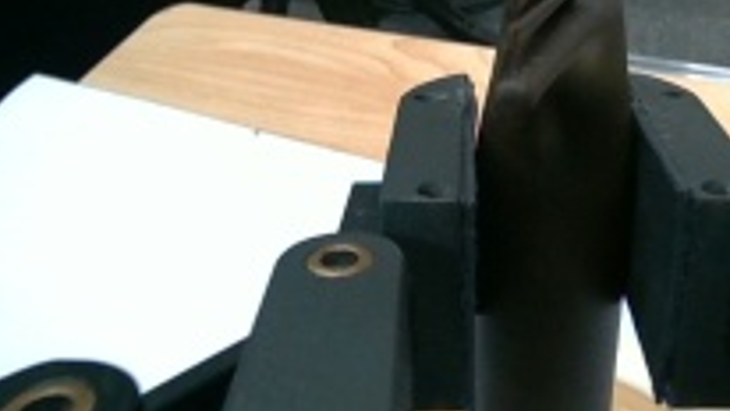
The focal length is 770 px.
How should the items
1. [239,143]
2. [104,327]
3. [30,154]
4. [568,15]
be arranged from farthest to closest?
[30,154]
[239,143]
[104,327]
[568,15]

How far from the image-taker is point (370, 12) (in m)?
1.558

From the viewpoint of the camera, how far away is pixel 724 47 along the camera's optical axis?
1.294 m

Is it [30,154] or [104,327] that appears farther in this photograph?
[30,154]

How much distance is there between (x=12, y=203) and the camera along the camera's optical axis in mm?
424

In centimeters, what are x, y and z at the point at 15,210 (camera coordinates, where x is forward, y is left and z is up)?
(41.9, 17.2, -0.2)

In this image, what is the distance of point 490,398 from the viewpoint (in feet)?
0.332

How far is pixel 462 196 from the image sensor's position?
0.080m

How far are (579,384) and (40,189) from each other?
0.378 metres

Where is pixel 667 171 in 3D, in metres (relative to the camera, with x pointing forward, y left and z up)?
(0.079, -0.033, 0.004)

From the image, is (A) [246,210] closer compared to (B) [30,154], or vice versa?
(A) [246,210]

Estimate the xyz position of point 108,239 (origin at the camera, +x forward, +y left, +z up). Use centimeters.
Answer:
(37.9, 11.6, -1.5)

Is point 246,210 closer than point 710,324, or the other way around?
point 710,324

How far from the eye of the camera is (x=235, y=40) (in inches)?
19.54

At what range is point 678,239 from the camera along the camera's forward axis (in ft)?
0.251

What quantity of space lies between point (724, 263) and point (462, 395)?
0.032 meters

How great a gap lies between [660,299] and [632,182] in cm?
1.6

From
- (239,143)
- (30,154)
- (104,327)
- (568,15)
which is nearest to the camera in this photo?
(568,15)

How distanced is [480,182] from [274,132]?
33.6 centimetres

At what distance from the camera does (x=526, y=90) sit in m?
0.085

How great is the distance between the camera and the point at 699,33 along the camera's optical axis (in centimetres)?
133.8

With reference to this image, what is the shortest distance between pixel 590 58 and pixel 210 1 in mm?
1356
